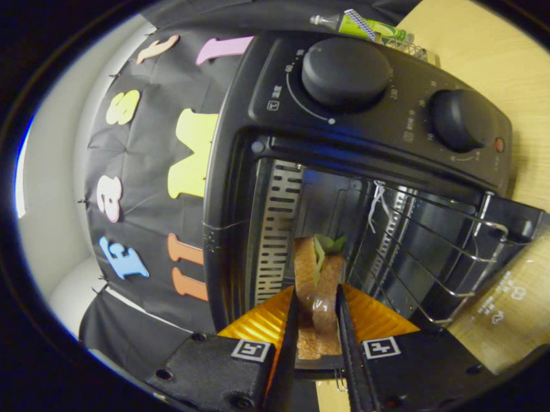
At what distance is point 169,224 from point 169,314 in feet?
1.925

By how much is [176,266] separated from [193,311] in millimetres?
269

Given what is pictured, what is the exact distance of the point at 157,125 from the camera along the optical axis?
2.208 ft

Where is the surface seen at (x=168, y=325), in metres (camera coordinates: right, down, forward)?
(-0.630, 0.714, 0.816)

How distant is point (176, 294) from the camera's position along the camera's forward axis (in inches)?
30.99

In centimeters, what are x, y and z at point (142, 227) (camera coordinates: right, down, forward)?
(-60.5, 10.2, 77.7)

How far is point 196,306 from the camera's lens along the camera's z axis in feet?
2.515

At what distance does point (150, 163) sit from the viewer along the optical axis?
71.0cm

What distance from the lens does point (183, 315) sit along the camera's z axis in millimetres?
801

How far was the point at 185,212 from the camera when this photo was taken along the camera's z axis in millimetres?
693

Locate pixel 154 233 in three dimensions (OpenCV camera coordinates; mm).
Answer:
(-517, 124, 758)

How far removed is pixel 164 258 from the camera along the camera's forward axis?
0.765 metres

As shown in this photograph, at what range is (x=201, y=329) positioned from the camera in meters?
0.790

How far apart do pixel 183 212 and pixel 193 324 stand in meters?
0.642

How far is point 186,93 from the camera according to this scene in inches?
24.08
